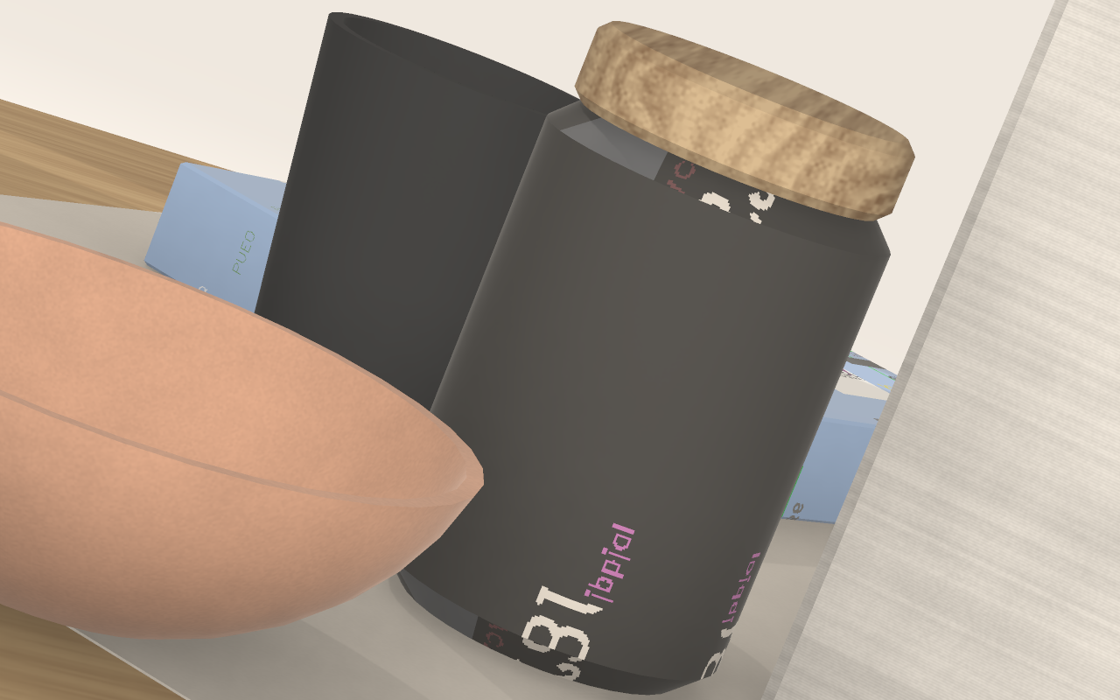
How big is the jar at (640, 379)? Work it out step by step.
Physical size ≈ 11.8 cm
Edge pixels: (526, 664), (765, 69)
Size in pixels = √((765 − 526)² + (664 − 69)²) = 641 px
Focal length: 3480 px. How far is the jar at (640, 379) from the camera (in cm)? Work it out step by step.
Depth = focal length × physical size / size in pixels = 3480 × 11.8 / 641 = 64.1 cm
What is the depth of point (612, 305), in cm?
60.4
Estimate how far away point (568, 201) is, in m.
0.61
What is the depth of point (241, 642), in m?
0.57
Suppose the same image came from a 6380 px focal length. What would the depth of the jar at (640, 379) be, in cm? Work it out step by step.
Depth = focal length × physical size / size in pixels = 6380 × 11.8 / 641 = 117.4 cm
